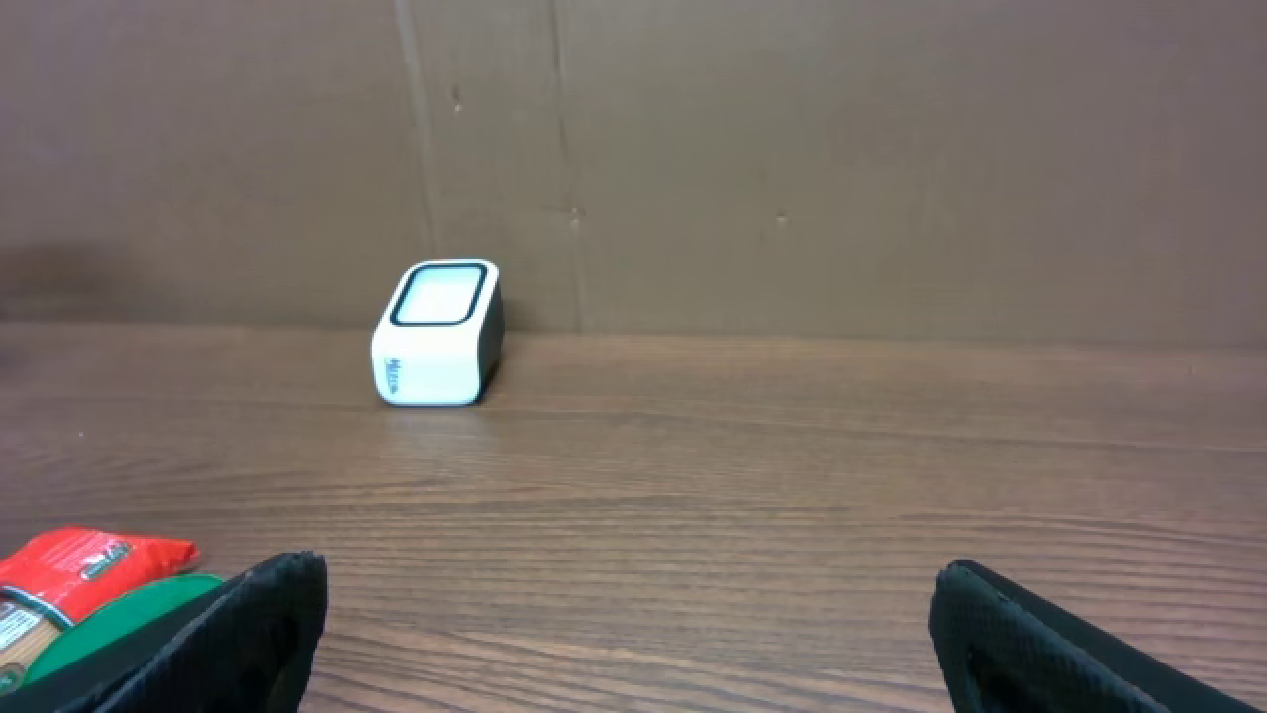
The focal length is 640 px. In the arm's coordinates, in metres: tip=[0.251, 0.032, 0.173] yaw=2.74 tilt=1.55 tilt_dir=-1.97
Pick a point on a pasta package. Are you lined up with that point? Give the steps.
Pasta package: at (82, 565)
Spot straight below the gripper: below the picture
Error right in the picture ≈ -0.285 m
Error up in the picture ≈ 0.171 m
Picture right, in the arm's axes = (cos(yaw), sin(yaw)) = (cos(2.74), sin(2.74)) = (-0.920, 0.391)
Picture up, in the arm's axes = (-sin(yaw), cos(yaw)) = (-0.391, -0.920)
Move = error right × picture right + error up × picture up = -0.285 × (-0.920, 0.391) + 0.171 × (-0.391, -0.920) = (0.195, -0.269) m
Goal = tip + move = (0.251, 0.032) + (0.195, -0.269) = (0.446, -0.237) m
Distance to move = √(0.195² + (-0.269)²) = 0.332 m
Lined up (within 0.02 m)? 0.332 ≥ 0.02, so no
